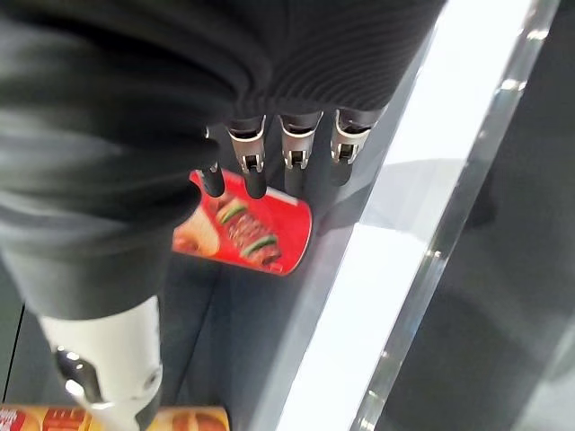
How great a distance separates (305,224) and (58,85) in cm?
17.3

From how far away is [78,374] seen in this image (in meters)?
0.061

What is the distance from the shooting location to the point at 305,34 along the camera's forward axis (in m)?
0.054

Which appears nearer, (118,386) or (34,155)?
(34,155)

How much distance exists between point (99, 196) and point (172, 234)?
18 millimetres

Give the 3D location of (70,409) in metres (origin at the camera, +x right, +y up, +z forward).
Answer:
(-0.143, -0.127, 0.201)

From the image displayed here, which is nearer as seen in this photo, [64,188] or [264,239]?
[64,188]

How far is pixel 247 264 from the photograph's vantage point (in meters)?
0.198

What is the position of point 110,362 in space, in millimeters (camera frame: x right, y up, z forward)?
(-35, -29, 62)

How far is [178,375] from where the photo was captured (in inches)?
17.23

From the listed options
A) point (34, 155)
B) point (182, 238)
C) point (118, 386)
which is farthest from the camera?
point (182, 238)

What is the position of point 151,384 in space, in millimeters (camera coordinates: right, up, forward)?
(-32, -40, 75)

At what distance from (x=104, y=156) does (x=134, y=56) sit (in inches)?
0.59

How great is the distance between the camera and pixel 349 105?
81mm

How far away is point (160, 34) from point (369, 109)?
0.212 ft

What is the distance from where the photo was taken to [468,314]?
146mm

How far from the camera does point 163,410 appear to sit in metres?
0.226

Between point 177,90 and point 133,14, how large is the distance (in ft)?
0.037

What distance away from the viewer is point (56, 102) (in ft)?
0.127

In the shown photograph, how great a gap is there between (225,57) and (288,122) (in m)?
0.072

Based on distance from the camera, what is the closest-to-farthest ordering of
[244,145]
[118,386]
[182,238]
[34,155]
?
[34,155] → [118,386] → [244,145] → [182,238]

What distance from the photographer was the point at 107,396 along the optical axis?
0.215 ft

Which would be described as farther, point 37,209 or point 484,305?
point 484,305
